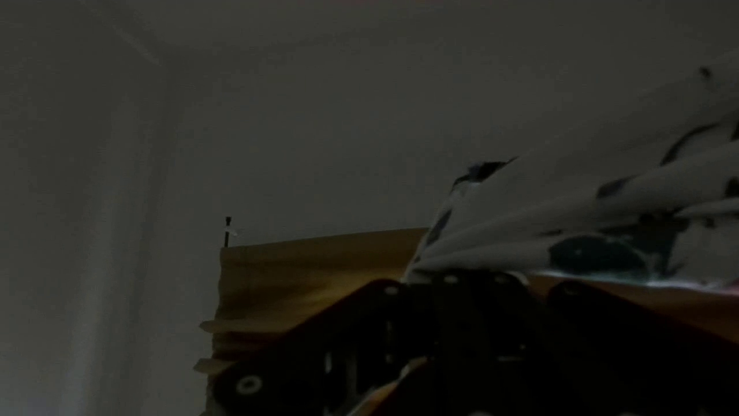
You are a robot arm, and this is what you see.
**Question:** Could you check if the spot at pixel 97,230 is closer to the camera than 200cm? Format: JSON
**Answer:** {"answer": true}

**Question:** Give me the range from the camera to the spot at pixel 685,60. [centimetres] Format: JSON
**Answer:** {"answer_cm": 108.4}

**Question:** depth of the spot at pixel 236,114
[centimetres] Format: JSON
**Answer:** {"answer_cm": 137.9}

